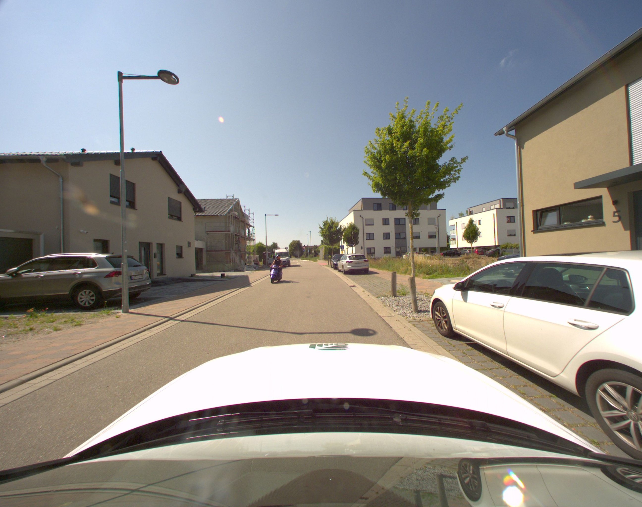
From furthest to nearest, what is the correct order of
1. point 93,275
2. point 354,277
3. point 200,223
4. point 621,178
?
1. point 200,223
2. point 354,277
3. point 93,275
4. point 621,178

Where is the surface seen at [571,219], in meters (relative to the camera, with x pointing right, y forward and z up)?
(9.55, 9.32, 1.23)

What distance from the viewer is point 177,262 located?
16533 mm

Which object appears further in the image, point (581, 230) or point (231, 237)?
point (231, 237)

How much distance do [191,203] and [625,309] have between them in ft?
69.6

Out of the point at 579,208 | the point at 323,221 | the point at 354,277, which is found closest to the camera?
the point at 579,208

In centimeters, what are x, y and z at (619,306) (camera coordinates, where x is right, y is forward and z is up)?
(221, 181, -40)

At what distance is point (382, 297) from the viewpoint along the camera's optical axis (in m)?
8.14

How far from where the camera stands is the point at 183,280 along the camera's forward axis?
47.2ft

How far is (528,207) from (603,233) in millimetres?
2739

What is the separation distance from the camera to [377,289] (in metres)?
9.90

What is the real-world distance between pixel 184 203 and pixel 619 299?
20640mm

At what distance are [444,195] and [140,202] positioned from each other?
15.0 metres

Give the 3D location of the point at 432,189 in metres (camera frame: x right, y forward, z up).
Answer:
(2.91, 6.55, 1.70)

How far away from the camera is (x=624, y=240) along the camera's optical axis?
6.36m

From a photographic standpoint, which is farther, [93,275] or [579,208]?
[579,208]

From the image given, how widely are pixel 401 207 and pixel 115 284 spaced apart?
894 cm

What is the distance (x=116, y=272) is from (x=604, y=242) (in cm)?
1436

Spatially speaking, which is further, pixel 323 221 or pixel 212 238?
pixel 323 221

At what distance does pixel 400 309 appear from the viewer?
20.9 feet

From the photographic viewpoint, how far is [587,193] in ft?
23.5

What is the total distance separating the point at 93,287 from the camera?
280 inches

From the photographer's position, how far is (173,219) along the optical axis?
54.1ft
